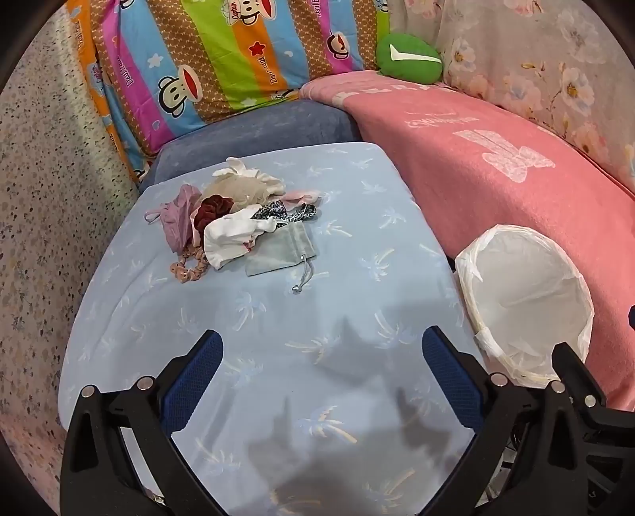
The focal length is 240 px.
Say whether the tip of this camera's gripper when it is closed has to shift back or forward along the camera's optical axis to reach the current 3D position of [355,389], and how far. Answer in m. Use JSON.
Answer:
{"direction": "forward", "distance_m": 0.078}

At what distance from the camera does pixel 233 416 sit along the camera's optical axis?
0.195m

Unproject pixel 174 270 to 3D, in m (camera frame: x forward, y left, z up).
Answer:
(0.317, 0.222, -0.016)

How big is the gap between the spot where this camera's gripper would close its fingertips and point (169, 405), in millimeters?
89

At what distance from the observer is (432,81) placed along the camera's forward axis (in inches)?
35.44

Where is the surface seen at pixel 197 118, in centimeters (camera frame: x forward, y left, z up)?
(80.5, 52.8, 59.6)

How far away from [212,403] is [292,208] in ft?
0.986

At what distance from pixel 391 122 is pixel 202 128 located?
2.581ft

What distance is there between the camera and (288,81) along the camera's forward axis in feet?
2.895

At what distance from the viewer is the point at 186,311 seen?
28.4 centimetres

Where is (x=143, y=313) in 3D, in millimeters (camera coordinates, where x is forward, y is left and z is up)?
(286, 267, -81)

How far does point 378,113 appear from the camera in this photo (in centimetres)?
59.8

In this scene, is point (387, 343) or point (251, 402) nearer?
point (251, 402)

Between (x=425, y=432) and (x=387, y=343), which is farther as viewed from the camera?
(x=387, y=343)

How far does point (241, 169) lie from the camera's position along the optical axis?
1.280 feet

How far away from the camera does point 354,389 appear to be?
20.8 centimetres

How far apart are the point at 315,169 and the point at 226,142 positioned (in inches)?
16.02

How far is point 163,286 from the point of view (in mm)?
315

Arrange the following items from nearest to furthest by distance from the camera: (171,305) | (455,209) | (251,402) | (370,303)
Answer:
(251,402), (370,303), (171,305), (455,209)

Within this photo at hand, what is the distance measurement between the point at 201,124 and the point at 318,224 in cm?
87.9

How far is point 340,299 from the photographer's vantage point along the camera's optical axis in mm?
274

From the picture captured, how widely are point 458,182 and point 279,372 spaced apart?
470 millimetres

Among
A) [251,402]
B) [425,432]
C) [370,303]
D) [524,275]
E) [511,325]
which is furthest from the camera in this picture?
[511,325]

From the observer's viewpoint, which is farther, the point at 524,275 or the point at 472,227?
the point at 472,227

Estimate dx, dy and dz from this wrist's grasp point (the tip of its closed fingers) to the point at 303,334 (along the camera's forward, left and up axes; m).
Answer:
(0.120, 0.021, -0.044)

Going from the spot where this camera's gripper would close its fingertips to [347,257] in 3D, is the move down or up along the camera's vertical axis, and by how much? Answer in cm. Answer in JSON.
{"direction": "up", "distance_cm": 3.8}

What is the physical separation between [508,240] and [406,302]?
0.225m
